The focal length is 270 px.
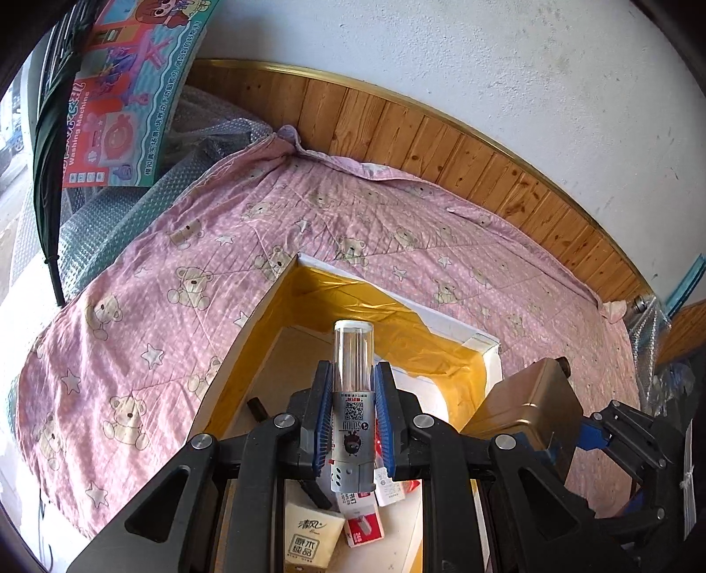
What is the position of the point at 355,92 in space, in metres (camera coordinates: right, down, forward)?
(0.008, -0.457, 0.475)

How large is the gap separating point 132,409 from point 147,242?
0.249m

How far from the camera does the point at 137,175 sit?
14.02 inches

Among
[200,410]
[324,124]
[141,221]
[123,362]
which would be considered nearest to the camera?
[200,410]

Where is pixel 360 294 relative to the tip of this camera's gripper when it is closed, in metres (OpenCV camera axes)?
(0.008, -0.039, 0.122)

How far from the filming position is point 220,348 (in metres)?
0.280

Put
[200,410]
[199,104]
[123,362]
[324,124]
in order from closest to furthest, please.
1. [200,410]
2. [123,362]
3. [199,104]
4. [324,124]

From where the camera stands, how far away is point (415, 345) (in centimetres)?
29.0

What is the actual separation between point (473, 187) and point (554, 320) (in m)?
0.389

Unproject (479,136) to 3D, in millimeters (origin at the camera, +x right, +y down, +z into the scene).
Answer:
(291, -372, 490)

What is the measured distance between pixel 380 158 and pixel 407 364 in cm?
49.6

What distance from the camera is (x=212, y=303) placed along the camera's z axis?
0.303 metres

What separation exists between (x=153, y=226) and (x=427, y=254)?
0.492 meters

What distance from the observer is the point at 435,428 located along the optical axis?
0.245 feet

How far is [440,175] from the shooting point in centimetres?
58.8

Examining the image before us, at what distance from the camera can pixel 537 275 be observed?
634 millimetres

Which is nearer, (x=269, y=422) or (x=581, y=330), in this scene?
(x=269, y=422)

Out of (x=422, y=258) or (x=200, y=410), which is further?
(x=422, y=258)

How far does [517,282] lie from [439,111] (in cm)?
43.8

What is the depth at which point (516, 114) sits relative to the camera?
424 millimetres

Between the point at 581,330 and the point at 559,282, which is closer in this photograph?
the point at 581,330

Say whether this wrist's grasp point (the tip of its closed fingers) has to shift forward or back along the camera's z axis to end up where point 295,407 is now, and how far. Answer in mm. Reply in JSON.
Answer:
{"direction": "back", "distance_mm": 38}

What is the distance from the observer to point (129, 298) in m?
0.247

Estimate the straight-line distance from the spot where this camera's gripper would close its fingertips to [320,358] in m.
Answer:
0.189

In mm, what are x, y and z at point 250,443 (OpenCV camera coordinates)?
(-30, 42, 67)

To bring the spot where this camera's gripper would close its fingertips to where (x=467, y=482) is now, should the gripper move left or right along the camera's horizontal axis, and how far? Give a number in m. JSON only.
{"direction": "right", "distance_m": 0.029}

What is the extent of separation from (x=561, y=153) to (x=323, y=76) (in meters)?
0.596
